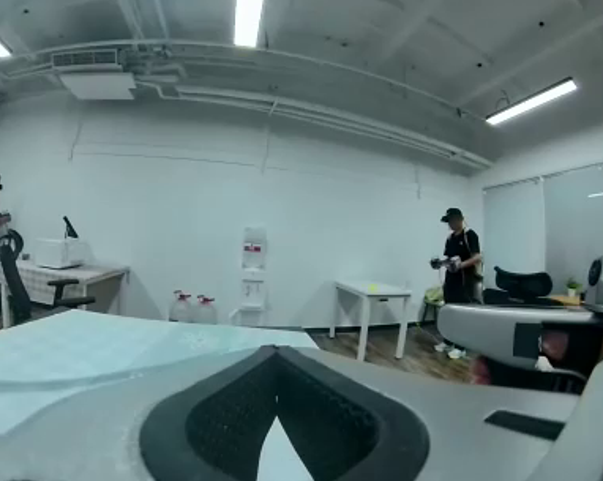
1. Quick check: how far is the point at (73, 145) from the tablecloth at (68, 358)? Answer in metres.
approximately 3.21 m
